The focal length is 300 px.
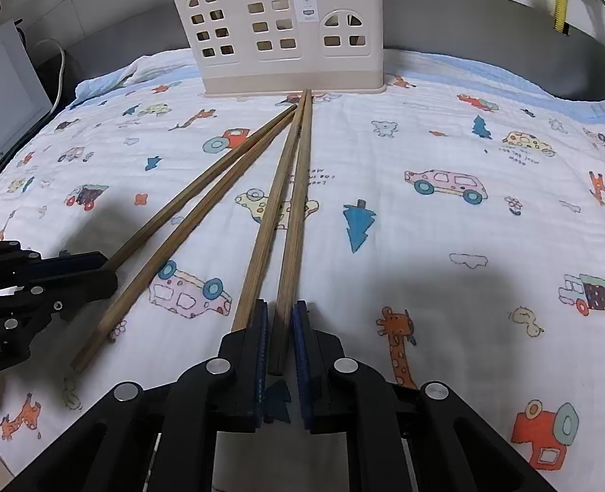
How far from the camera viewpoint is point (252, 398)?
0.230 feet

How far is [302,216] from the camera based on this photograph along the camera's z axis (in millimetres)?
160

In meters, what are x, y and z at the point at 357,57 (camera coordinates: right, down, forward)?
(0.052, -0.166, 0.224)

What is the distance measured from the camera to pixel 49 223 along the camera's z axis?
7.42 inches

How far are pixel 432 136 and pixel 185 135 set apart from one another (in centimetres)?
20.5

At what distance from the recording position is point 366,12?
0.19m

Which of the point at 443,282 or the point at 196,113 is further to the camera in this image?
the point at 196,113

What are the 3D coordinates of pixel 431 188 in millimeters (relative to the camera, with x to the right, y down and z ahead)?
(80, -35, 169)

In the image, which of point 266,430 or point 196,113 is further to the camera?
point 196,113

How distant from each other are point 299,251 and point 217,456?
103 millimetres

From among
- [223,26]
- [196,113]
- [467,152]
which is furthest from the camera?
[196,113]

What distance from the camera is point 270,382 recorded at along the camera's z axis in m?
0.11

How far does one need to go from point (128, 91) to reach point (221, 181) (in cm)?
32.7

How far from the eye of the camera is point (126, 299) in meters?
0.14

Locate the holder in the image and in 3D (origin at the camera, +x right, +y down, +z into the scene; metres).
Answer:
(277, 17), at (-0.017, -0.194, 0.199)

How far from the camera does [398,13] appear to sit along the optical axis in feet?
0.88

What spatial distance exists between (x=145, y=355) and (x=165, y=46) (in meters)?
0.44

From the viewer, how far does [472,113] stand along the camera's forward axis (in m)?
0.22
